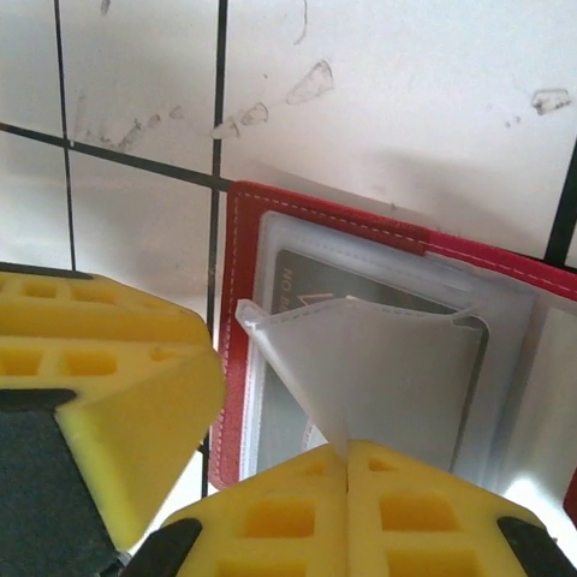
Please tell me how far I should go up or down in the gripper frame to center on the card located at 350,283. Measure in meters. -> Go 0.023 m up.
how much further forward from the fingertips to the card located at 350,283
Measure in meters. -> It's 0.036 m.
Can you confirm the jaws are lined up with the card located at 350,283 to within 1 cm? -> No
